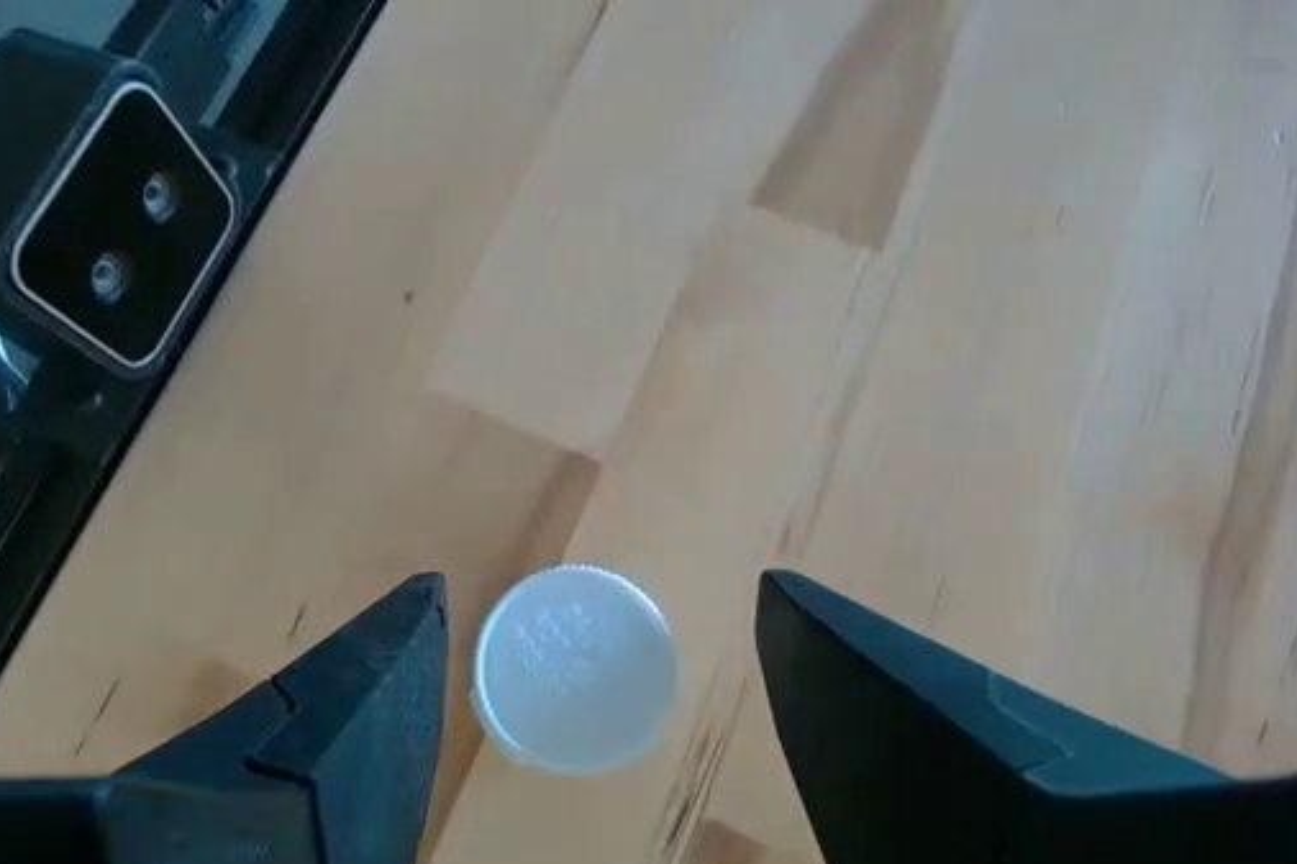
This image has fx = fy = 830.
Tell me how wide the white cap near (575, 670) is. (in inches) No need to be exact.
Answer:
1 inch
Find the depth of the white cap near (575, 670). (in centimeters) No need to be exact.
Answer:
11 centimeters
